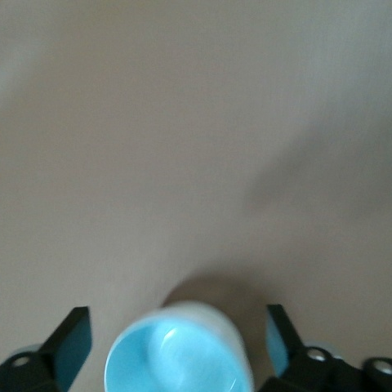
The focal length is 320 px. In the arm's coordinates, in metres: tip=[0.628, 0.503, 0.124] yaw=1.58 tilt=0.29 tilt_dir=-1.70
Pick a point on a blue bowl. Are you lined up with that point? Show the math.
Blue bowl: at (177, 368)
Going straight down, the gripper lands at: (223, 256)
Error right in the image ≈ -0.035 m
Error up in the image ≈ -0.093 m
Image right, in the arm's axes = (cos(yaw), sin(yaw)) = (cos(1.58), sin(1.58)) = (-0.009, 1.000)
Image up, in the arm's axes = (-sin(yaw), cos(yaw)) = (-1.000, -0.009)
Move = error right · image right + error up · image up = -0.035 · (-0.009, 1.000) + (-0.093) · (-1.000, -0.009) = (0.093, -0.034) m
Goal = tip + move = (0.628, 0.503) + (0.093, -0.034) = (0.721, 0.469) m
Distance to move = √(0.093² + (-0.034)²) = 0.099 m
Lined up (within 0.02 m)? 0.099 ≥ 0.02, so no
